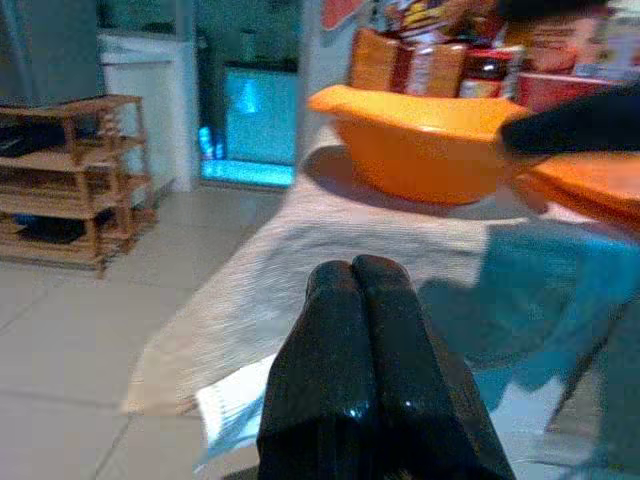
### What's farther from the viewpoint: the spot at 155,378 or the spot at 564,404?
The spot at 564,404 is further away.

### How far away from the viewer does the spot at 556,412 sit?
Maybe 12 in.

### Work out how much farther the spot at 622,23 lies from the camera than the spot at 406,321 does.
Close to 18 in.

### Could you estimate how far the spot at 216,354 is from the camera?
Somewhere near 9 in.

